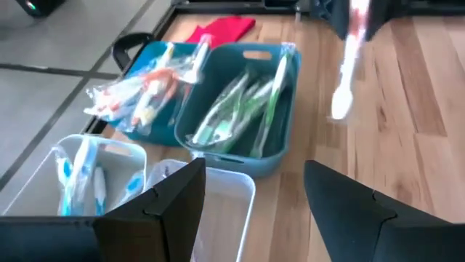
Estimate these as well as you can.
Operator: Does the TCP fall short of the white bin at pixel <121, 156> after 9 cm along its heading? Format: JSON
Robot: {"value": true}
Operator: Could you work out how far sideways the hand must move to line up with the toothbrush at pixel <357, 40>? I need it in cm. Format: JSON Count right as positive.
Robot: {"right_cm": 8.0}
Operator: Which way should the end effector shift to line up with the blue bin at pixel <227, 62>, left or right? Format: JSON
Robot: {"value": "left"}
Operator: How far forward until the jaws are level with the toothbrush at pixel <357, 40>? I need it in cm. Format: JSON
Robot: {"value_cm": 8.7}
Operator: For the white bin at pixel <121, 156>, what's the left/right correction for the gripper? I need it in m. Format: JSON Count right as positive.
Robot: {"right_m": -0.170}
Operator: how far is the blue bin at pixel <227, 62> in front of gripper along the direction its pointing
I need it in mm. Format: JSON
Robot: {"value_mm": 325}
